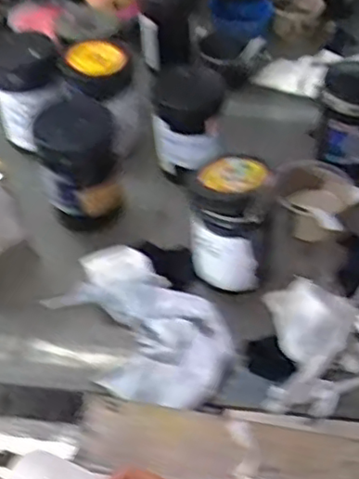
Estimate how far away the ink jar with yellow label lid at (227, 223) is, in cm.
79.7
